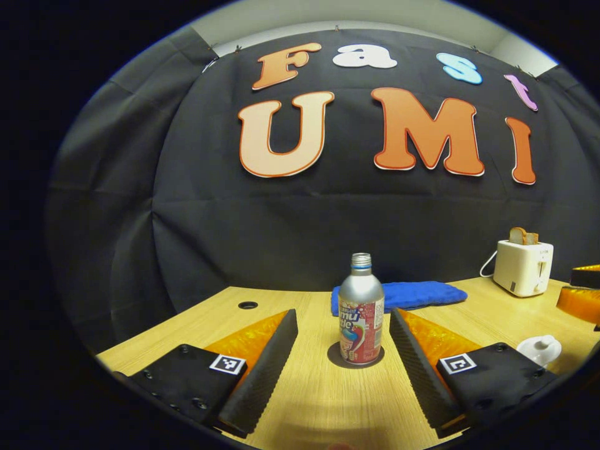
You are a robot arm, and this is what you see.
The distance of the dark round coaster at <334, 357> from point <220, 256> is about eighteen inches.
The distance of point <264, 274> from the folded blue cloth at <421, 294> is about seventeen inches.
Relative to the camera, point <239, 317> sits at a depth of sixteen inches.
